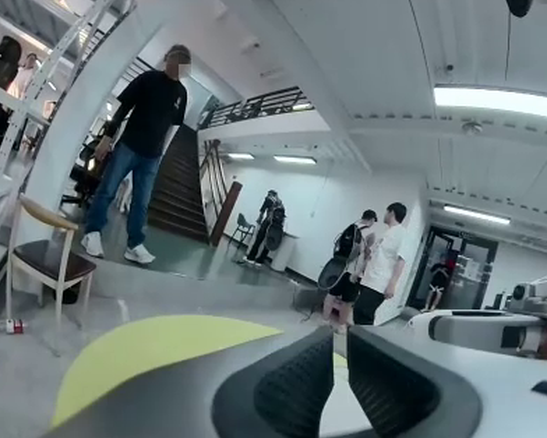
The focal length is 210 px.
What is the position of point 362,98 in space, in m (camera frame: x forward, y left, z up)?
(2.220, -1.005, 1.511)

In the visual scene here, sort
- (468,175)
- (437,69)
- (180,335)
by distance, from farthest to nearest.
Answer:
(468,175), (437,69), (180,335)

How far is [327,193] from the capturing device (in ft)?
12.844

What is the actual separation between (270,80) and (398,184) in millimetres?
6629

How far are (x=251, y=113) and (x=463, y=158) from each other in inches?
186.00

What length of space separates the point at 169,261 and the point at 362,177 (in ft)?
10.554

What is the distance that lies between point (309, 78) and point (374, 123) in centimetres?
100.0

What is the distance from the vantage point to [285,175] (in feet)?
15.416

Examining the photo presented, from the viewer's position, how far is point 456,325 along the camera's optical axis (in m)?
0.121

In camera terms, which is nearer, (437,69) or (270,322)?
(437,69)

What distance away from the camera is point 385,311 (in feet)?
10.241

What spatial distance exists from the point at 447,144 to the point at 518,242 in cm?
340.6

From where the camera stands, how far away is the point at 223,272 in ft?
8.474

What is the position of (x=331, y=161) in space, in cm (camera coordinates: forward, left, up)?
(404.9, -112.4, 118.4)

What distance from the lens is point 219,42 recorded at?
5.911m

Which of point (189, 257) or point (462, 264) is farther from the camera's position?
point (462, 264)

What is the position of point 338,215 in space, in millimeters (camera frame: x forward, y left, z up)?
(3649, -1149, 66)

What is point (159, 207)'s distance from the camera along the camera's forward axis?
135.40 inches

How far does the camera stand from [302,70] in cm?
202.6

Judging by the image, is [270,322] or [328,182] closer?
[270,322]

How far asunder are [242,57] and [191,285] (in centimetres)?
762.3

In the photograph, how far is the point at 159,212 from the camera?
3.436 metres

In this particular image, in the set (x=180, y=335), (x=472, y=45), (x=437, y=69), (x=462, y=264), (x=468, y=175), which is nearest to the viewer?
(x=180, y=335)
